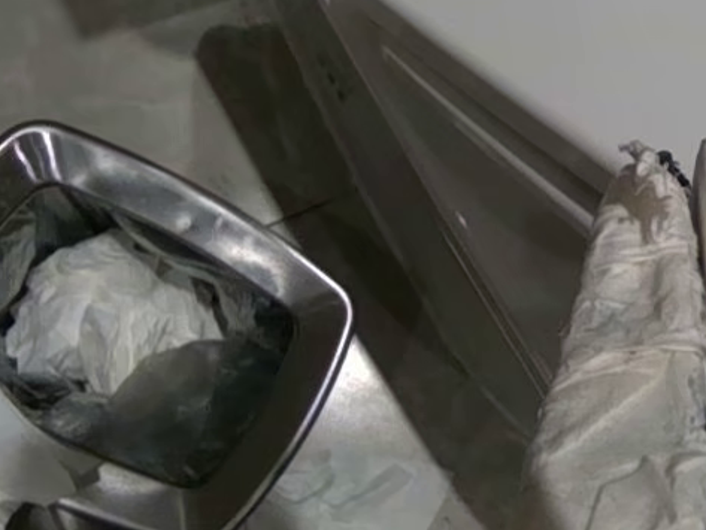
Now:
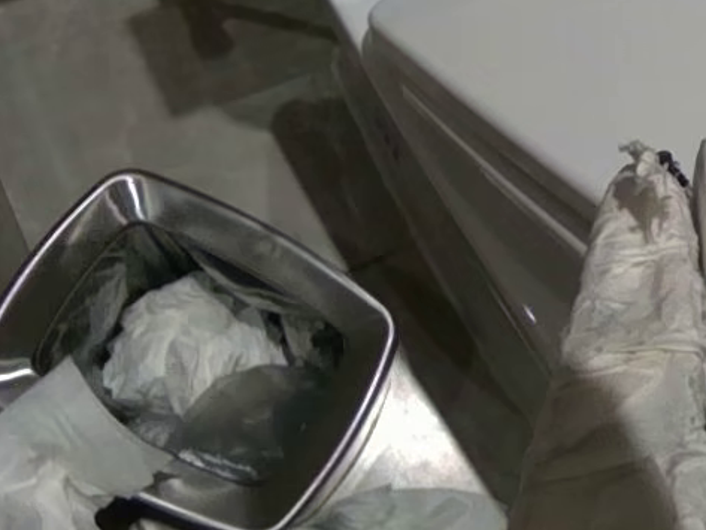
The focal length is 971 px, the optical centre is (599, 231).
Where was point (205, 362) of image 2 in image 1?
[126, 330]
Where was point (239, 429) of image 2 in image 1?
[172, 418]
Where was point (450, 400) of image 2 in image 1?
[393, 363]
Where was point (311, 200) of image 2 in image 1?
[240, 139]
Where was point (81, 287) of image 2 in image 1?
out of view
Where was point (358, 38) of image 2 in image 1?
out of view
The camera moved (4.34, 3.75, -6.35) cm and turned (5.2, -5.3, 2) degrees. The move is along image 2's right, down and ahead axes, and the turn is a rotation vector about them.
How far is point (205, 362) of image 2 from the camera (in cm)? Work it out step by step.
Match in image 1: (126, 330)
Lens distortion: small
With the camera's turn undone = (126, 330) rotated by (-5.2, 5.3, -2) degrees = (232, 429)
Parallax in y = 429 - 362 = 67 px
Pixels from centre = 429 - 231 = 198 px
Depth = (focal length * move down - pixels from centre * move ahead) / parallax = (971 * 3.75 - 198 * (-6.35)) / 67 = (3641.25 - (-1257.3)) / 67 = 4898.55 / 67 = 73.1 cm
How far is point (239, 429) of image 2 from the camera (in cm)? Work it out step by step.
Match in image 1: (172, 418)
Lens distortion: small
With the camera's turn undone = (172, 418) rotated by (-5.2, 5.3, -2) degrees = (275, 516)
Parallax in y = 516 - 429 = 87 px
Pixels from centre = 516 - 231 = 285 px
Depth = (focal length * move down - pixels from centre * move ahead) / parallax = (971 * 3.75 - 285 * (-6.35)) / 87 = (3641.25 - (-1809.75)) / 87 = 5451 / 87 = 62.7 cm
